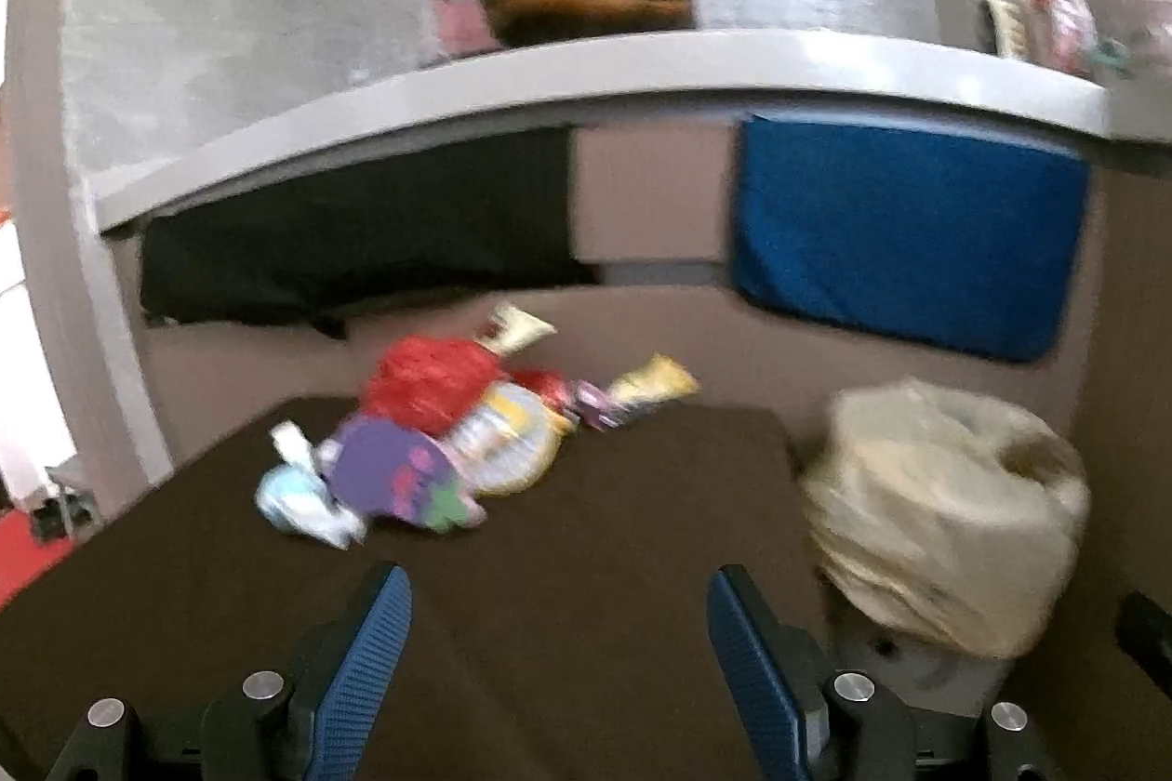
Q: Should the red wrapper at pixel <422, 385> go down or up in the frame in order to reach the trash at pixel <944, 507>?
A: down
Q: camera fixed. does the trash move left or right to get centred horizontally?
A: left
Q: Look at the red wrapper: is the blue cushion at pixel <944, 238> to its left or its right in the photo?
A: right
